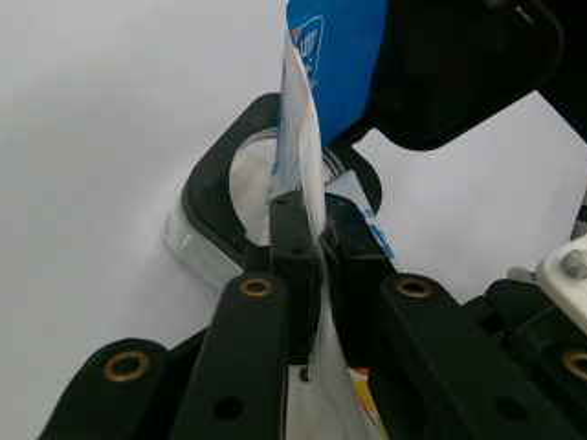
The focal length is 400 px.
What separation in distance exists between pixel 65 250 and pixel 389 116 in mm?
170

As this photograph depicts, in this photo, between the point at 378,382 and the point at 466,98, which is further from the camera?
the point at 466,98

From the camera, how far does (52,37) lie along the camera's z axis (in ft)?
0.72

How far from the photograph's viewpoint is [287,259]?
83 mm

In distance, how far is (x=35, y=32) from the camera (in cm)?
21.7

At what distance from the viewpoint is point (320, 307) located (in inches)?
3.47

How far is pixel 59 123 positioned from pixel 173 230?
9.1 cm

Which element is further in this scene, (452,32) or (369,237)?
(452,32)

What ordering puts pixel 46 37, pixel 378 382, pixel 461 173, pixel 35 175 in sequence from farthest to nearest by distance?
pixel 461 173 > pixel 46 37 > pixel 35 175 > pixel 378 382

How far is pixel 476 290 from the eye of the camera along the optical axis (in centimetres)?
30.6

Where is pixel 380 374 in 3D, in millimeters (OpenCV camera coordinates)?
(17, 30, 79)

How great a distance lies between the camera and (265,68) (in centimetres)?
27.8

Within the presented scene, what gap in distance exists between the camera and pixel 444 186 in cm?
32.1

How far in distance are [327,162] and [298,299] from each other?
11.0cm

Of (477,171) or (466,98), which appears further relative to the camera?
(477,171)

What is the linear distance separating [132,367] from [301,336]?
37 mm

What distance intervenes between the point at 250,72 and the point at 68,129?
0.12 meters

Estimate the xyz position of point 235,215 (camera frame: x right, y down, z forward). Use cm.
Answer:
(-2.2, -0.2, 15.2)

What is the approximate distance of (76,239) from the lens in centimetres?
19.9

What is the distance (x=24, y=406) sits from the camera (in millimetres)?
172

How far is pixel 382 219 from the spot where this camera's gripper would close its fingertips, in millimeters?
184

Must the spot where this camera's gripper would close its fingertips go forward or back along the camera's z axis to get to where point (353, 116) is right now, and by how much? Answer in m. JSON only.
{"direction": "forward", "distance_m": 0.064}

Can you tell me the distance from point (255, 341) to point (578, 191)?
43.6 centimetres

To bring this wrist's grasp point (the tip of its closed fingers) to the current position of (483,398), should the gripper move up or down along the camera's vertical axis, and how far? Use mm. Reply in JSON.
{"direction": "down", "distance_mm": 20}

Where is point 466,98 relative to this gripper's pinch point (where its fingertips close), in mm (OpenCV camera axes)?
(61, -48, 40)

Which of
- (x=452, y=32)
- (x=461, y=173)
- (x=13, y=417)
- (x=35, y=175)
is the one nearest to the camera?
(x=452, y=32)

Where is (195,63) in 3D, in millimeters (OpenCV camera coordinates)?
(-64, -102, 255)
